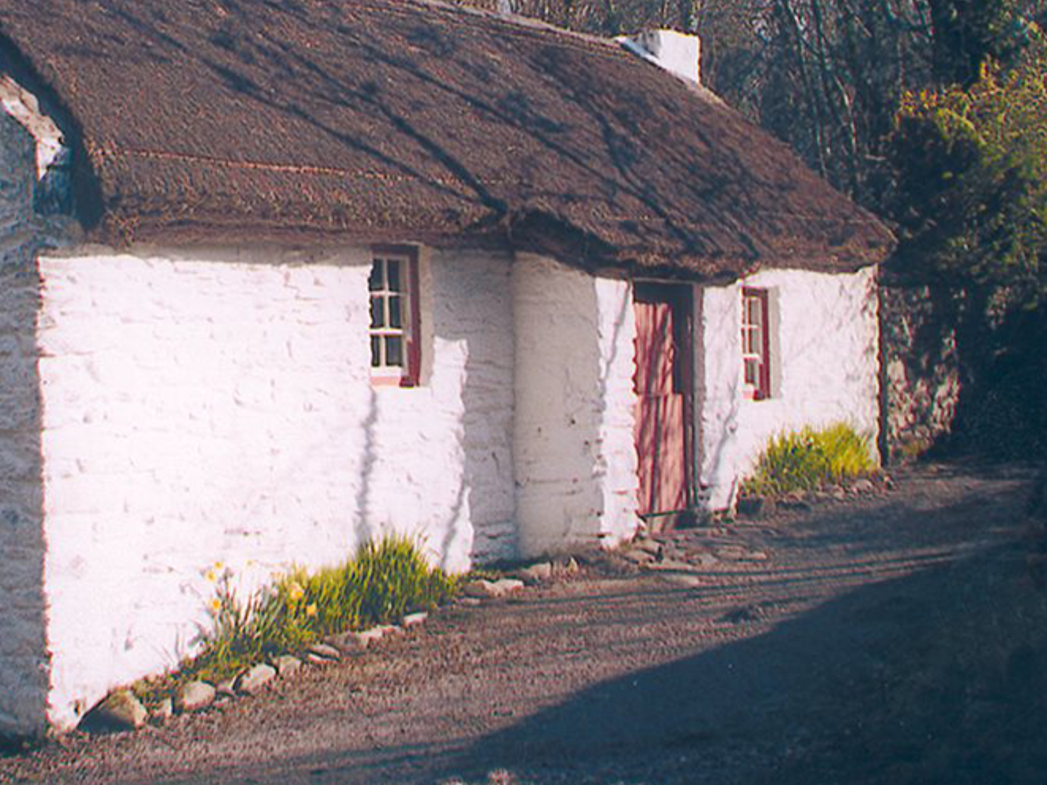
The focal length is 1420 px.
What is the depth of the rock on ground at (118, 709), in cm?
789.8
